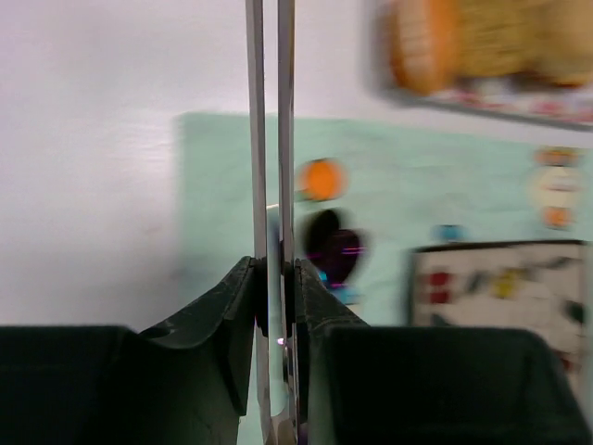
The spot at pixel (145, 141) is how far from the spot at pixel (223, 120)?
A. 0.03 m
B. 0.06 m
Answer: B.
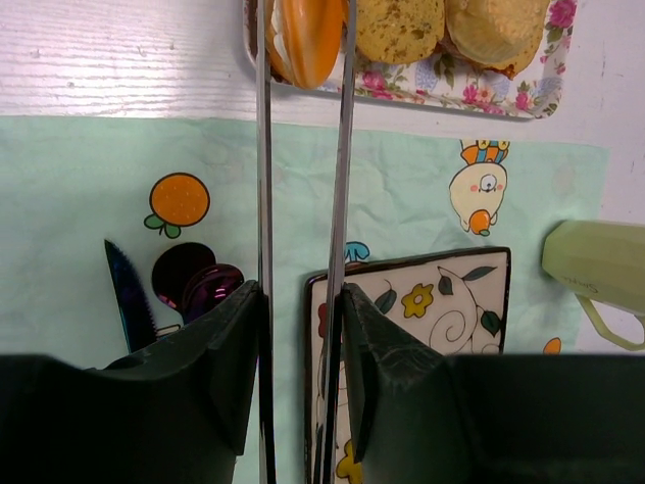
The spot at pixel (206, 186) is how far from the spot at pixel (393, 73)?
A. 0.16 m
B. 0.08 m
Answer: A.
